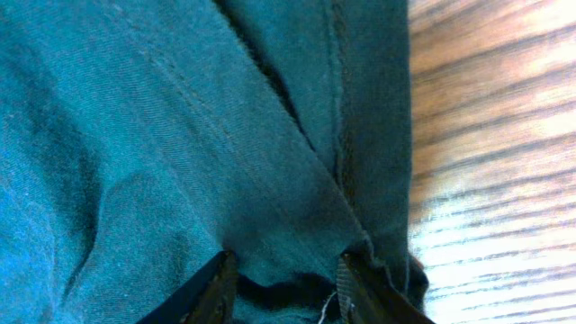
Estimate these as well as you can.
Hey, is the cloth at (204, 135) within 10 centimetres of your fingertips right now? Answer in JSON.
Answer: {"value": true}
